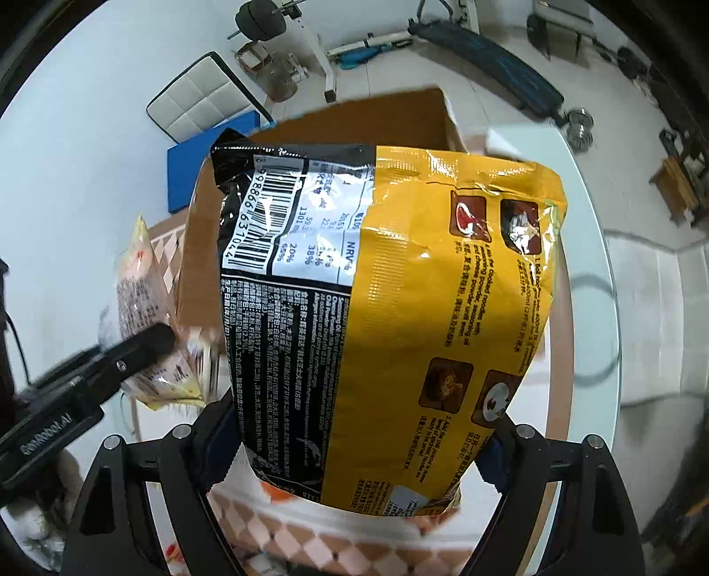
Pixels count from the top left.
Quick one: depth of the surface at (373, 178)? Estimated at 61 millimetres.
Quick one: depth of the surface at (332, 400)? Estimated at 65 millimetres.
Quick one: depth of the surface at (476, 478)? Estimated at 209 millimetres.
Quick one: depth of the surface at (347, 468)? Estimated at 73 millimetres.
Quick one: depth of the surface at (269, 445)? Estimated at 74 millimetres.
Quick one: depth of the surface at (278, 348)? Estimated at 61 millimetres.
